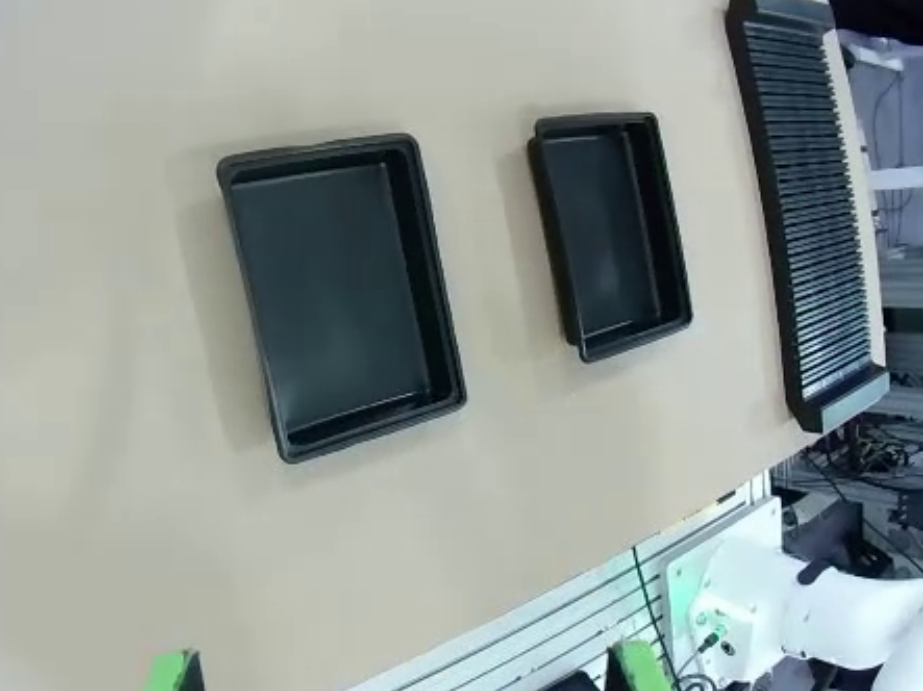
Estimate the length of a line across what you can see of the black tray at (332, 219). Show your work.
Actual size: about 18.8 cm
Edges: (315, 147), (377, 433)
Size in the image = sqrt((377 - 315)^2 + (433 - 147)^2) = 293 px
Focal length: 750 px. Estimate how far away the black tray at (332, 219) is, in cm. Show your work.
Depth = focal length * actual size / size in the image = 750 * 18.8 / 293 = 48.1 cm
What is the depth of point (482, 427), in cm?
56.1
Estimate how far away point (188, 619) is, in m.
0.47
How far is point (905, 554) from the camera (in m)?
2.46
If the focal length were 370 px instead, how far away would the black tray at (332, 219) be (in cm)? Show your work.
Depth = focal length * actual size / size in the image = 370 * 18.8 / 293 = 23.7 cm
